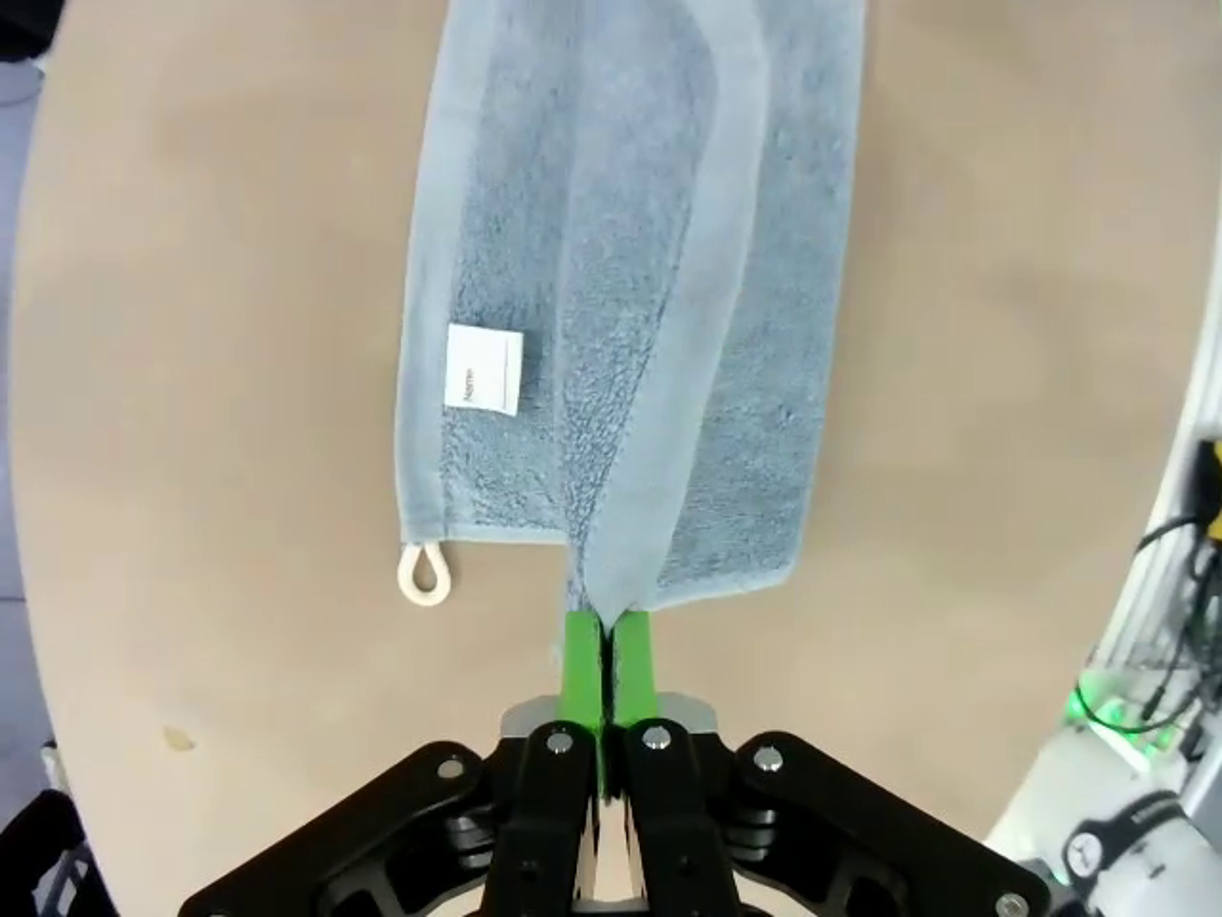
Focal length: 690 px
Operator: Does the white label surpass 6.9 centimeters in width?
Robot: No.
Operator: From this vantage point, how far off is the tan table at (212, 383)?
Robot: Close to 25.6 centimeters.
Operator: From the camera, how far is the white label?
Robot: The white label sits about 25.7 centimeters away.
